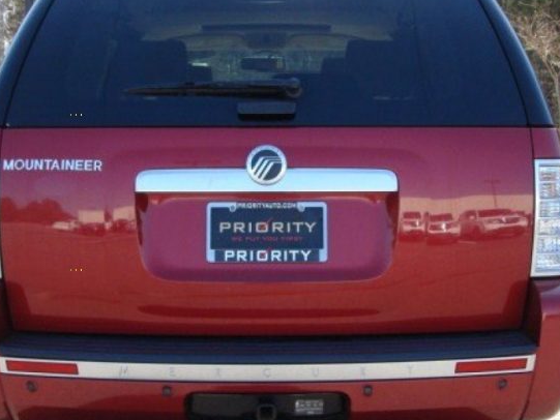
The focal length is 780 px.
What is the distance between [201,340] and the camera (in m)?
2.43

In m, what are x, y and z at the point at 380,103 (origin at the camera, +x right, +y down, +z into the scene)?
(0.32, -0.33, 2.45)

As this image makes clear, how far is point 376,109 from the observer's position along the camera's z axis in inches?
96.1

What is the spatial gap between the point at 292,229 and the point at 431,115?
56 cm

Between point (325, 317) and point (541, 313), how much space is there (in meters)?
0.67

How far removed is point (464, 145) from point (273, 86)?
0.62m

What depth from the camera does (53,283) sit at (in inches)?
95.6

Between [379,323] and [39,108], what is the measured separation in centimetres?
126

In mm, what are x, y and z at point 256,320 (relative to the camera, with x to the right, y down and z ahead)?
(-74, 342, 2419)

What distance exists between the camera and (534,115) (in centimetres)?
247

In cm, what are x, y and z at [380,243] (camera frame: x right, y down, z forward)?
(31, 10, 241)

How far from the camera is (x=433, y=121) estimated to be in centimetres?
243

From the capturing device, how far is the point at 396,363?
2.33m

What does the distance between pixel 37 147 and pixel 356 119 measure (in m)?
0.99

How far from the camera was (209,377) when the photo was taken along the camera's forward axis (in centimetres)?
233

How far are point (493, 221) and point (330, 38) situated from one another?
96 centimetres

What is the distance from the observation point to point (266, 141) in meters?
2.38

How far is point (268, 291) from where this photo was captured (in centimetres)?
239
